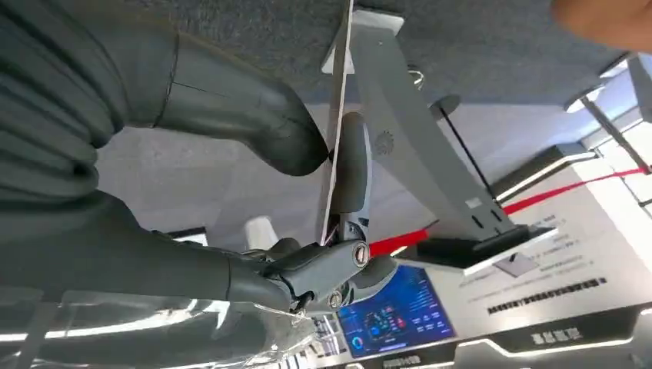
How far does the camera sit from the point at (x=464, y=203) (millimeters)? 1060 mm.
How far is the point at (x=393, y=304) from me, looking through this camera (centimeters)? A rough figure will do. 719 cm.
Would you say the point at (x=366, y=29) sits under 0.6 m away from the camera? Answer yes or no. No.
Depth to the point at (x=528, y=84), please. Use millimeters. 2595 mm.
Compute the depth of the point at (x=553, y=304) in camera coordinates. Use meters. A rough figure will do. 5.07 m.
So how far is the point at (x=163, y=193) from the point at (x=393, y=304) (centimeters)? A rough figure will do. 628 cm.
